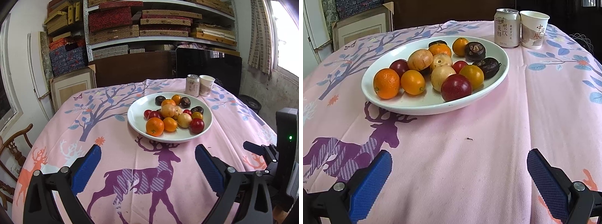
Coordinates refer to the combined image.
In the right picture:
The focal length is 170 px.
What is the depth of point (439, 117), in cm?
22.5
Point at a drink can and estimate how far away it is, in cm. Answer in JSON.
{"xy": [507, 27], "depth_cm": 35.2}
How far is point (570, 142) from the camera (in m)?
0.165
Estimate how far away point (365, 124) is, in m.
0.224
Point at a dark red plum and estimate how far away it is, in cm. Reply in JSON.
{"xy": [456, 87], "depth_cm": 20.7}
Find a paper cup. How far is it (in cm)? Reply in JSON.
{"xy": [534, 29], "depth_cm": 33.5}
